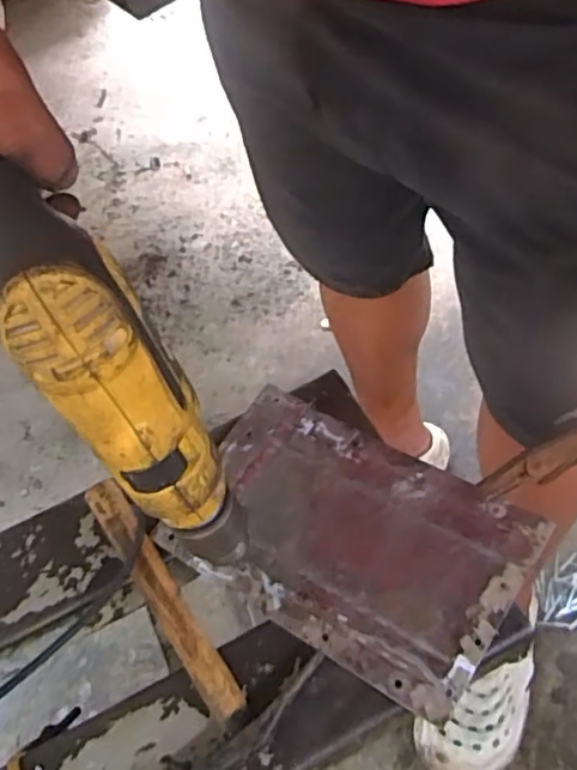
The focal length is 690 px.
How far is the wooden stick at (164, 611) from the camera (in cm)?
49.0
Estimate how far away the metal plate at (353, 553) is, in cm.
50.9
